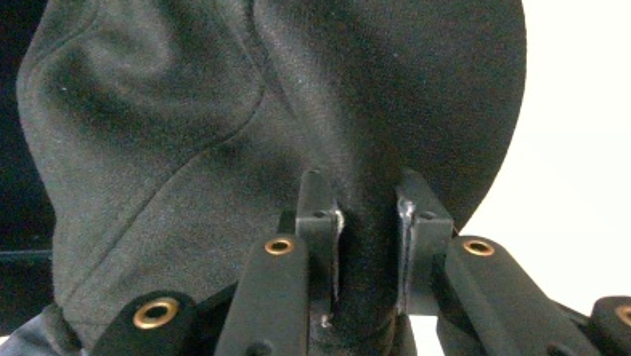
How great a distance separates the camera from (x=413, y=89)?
0.150 metres

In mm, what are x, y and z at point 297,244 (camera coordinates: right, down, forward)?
(-4, 14, 76)

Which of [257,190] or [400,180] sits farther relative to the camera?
[257,190]

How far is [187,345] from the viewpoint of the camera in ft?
0.182

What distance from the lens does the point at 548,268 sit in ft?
1.046

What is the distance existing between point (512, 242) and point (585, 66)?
0.592ft

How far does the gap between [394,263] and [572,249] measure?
313 mm

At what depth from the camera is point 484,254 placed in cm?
6.9

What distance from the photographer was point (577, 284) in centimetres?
30.7

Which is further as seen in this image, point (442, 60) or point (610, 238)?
point (610, 238)

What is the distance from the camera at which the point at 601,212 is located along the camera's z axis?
304 millimetres

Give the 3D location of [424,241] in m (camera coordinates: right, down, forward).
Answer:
(0.024, 0.014, 0.076)

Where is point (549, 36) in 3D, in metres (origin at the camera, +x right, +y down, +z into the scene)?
(0.233, -0.141, 0.338)

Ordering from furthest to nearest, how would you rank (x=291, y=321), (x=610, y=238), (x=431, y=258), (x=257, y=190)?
(x=610, y=238)
(x=257, y=190)
(x=431, y=258)
(x=291, y=321)

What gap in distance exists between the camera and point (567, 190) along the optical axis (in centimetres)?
31.8

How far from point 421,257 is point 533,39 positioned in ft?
1.207

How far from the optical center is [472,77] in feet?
0.509

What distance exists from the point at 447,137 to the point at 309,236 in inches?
3.96

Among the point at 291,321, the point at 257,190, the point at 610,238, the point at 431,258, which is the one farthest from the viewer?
the point at 610,238

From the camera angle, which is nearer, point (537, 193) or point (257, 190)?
point (257, 190)

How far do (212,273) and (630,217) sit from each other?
34.9cm

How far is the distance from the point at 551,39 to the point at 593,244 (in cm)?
20.1

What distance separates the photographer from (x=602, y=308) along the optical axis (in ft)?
0.186
